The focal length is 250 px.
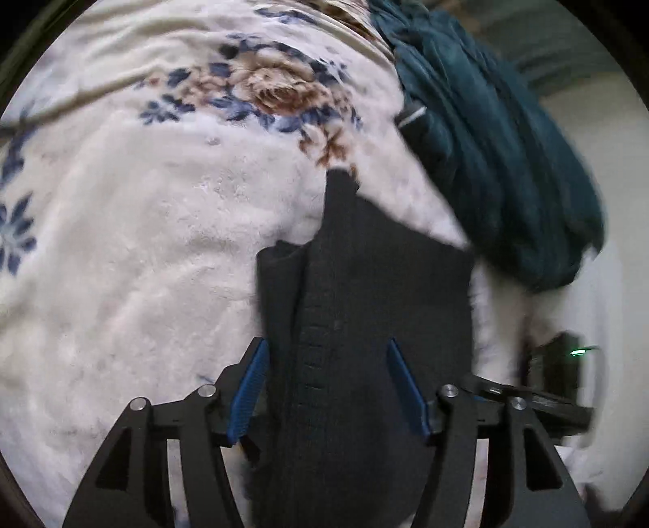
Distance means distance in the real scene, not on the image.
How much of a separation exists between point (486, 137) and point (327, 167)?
0.930ft

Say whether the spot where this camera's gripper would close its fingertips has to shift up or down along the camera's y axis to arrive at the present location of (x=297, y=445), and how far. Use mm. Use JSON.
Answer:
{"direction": "down", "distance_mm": 50}

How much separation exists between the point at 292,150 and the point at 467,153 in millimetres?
256

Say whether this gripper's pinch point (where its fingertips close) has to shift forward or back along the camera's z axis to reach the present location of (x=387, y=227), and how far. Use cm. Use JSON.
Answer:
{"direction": "forward", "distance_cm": 7.0}

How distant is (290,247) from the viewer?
0.156 metres

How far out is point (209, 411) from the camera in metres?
0.065

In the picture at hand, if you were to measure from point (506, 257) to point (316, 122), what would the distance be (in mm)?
322

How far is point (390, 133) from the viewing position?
0.845 ft

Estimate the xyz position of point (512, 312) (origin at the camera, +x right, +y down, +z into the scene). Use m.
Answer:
(0.456, 0.093, 0.470)

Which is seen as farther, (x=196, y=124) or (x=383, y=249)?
(x=383, y=249)

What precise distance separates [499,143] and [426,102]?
12.9 centimetres

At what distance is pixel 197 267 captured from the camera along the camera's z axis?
12.4cm

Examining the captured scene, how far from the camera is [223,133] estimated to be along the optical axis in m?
0.144

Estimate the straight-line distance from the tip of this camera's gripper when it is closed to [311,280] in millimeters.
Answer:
33

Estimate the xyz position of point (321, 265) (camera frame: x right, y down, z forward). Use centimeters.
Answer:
(-0.2, -0.5, 14.2)

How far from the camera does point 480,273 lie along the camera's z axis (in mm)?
341

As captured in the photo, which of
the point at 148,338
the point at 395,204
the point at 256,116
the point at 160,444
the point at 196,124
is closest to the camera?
the point at 160,444

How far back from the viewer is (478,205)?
285 millimetres

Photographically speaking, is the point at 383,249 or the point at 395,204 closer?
the point at 383,249

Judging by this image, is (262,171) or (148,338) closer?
(148,338)

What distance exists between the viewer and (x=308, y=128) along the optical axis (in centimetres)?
18.6

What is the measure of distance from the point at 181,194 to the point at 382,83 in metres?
0.321

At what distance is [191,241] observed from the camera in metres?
0.124

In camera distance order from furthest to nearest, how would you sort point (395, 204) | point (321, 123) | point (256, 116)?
point (395, 204) > point (321, 123) > point (256, 116)

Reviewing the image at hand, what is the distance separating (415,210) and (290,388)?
22.2 cm

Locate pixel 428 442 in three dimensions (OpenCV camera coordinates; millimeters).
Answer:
(33, 54, 61)

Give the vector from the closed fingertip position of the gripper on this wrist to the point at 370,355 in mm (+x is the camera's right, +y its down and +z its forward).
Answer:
(30, 20, 27)
